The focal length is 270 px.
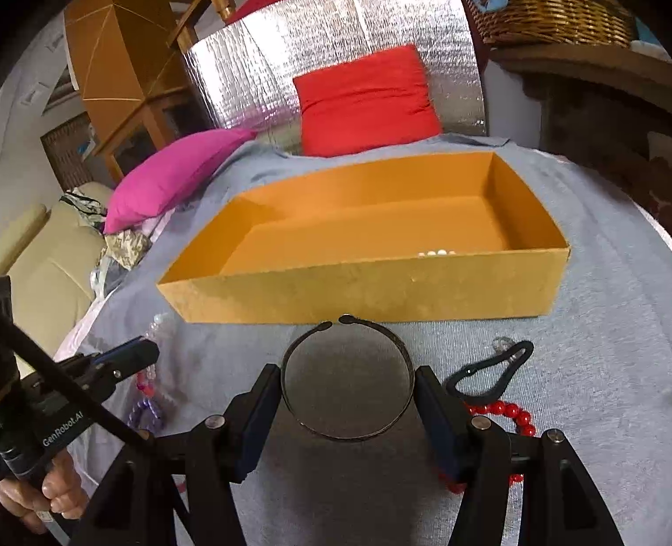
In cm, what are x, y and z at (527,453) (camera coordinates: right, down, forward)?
(5.9, 5.4, 5.4)

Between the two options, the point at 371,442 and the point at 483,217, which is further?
the point at 483,217

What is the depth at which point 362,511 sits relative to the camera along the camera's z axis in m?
0.10

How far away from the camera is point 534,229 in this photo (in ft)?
0.57

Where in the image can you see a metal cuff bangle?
(347, 436)

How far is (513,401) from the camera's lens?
0.12m

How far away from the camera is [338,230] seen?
323mm

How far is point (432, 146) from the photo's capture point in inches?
20.60

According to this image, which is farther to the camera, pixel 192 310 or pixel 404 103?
pixel 404 103

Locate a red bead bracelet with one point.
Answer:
(507, 413)

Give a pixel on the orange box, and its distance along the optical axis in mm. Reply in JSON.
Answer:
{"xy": [384, 287], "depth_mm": 172}

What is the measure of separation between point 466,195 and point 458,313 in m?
0.20

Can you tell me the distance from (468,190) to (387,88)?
543 millimetres

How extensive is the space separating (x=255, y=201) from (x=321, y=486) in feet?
1.20

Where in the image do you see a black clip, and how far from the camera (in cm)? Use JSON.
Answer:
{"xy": [490, 371], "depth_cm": 14.5}

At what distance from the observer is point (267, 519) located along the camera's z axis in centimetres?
10.8

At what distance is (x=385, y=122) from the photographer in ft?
2.10

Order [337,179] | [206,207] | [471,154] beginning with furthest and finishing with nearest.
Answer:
[206,207] > [337,179] > [471,154]

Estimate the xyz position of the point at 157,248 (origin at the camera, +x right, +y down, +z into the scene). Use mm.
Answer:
(-424, -69, 541)

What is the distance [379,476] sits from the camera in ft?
0.39

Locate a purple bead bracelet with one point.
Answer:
(144, 413)

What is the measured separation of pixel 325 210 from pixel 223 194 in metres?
0.32
